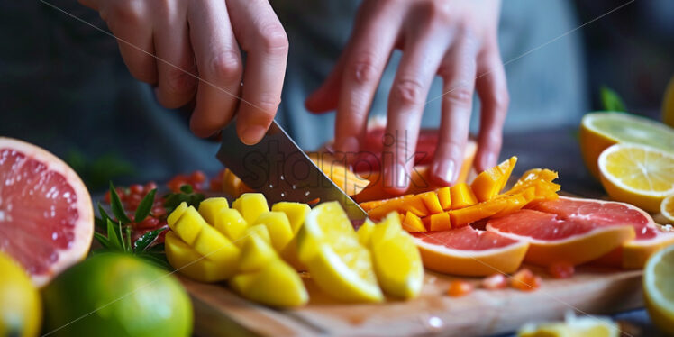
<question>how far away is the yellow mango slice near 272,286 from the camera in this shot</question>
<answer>It's 48.9 centimetres away.</answer>
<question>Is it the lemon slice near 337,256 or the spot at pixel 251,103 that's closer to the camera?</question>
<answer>The lemon slice near 337,256.</answer>
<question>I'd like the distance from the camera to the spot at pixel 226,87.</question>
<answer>Somewhere near 60.1 centimetres.</answer>
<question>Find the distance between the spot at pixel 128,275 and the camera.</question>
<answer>44.6 centimetres from the camera.</answer>
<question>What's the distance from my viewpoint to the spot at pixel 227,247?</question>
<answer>52.0 centimetres from the camera.</answer>
